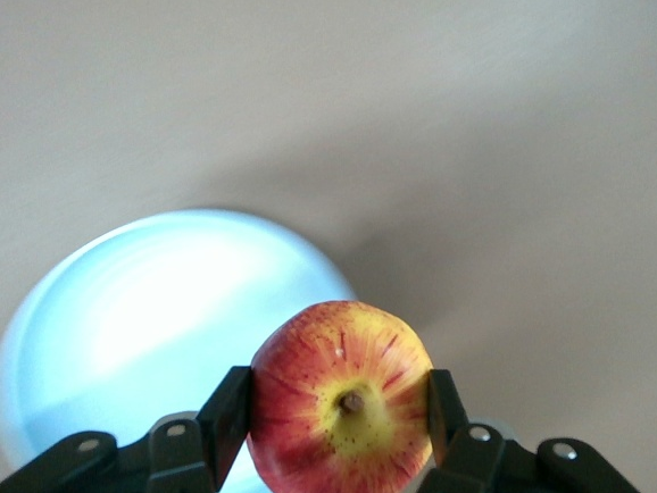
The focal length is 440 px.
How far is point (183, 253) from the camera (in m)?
0.263
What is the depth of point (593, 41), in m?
0.320
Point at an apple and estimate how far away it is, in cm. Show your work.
Pixel: (339, 439)
Edge pixels: (252, 402), (427, 405)
Apparent size = sqrt((427 - 252)**2 + (405 - 402)**2) = 175 px
Physical size ~ 5.5 cm
Depth = focal length * physical size / apparent size = 440 * 5.5 / 175 = 13.8 cm
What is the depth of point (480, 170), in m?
0.311
